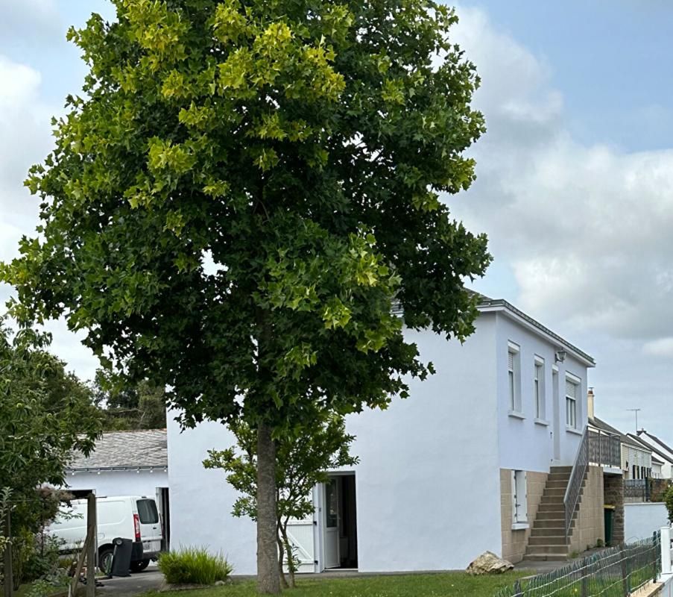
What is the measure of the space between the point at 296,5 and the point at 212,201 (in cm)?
300

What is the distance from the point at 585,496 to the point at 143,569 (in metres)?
12.9

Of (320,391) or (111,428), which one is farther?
(111,428)

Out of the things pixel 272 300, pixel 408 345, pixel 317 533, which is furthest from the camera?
pixel 317 533

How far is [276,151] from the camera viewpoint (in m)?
16.2

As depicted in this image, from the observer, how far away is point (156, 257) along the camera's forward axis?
1595 cm

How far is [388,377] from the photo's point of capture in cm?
1775

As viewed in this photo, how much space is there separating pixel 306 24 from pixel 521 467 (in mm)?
15938

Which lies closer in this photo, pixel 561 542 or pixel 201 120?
pixel 201 120

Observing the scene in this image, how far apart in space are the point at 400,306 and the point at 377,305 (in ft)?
12.1

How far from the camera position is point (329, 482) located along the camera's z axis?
22.7 metres

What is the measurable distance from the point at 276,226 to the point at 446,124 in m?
2.87

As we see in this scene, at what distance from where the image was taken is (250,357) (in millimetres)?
16000

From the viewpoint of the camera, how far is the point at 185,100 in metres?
15.3

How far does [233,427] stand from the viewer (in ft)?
63.2

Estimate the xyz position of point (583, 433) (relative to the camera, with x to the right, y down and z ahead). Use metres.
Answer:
(7.88, 4.30, 36.28)

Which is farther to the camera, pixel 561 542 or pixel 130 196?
pixel 561 542

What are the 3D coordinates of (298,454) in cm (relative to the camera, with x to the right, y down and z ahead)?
(-71, 291, 2131)

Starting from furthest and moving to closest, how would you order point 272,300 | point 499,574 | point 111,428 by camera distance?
point 111,428 → point 499,574 → point 272,300

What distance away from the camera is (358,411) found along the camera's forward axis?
58.2 ft

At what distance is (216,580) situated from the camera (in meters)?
24.1

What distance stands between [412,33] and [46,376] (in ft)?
28.6

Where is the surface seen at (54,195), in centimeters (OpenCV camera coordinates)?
(-427, -155, 1719)
